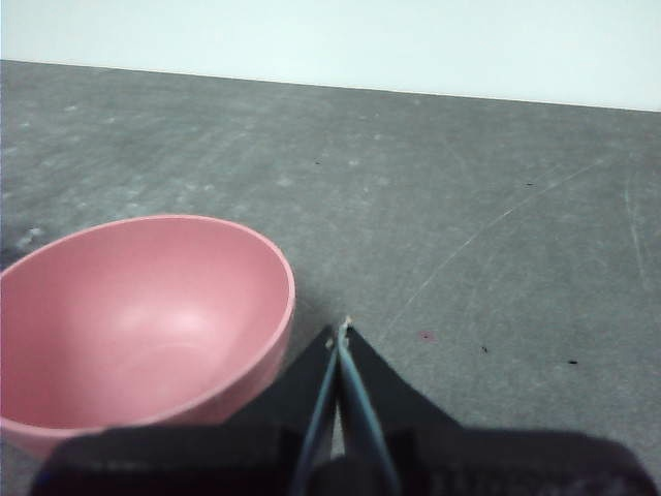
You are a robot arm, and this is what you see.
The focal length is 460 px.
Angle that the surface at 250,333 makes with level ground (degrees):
59
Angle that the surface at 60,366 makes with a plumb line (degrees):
30
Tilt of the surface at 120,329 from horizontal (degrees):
54
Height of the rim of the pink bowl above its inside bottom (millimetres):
76
